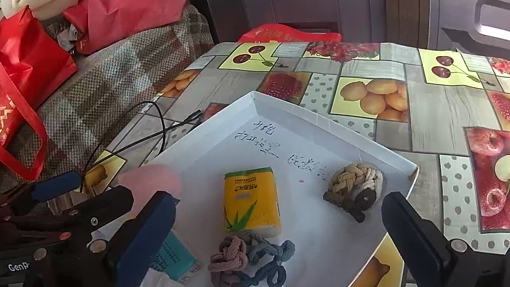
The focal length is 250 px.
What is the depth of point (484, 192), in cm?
20.5
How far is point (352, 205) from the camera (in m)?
0.223
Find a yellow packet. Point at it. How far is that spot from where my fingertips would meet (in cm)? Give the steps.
Where the fingertips would meet: at (280, 189), depth ≈ 12.9 cm
Yellow packet: at (251, 207), depth ≈ 22.7 cm
Ahead = object depth - fingertip depth = 22.7 - 12.9 = 9.8 cm
Right of the fingertips ≈ -2.7 cm
Down from the fingertips ≈ 4.6 cm
Total distance = sqrt(ahead^2 + right^2 + down^2) = sqrt(9.8^2 + (-2.7)^2 + 4.6^2) = 11.2 cm
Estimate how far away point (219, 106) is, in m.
0.426
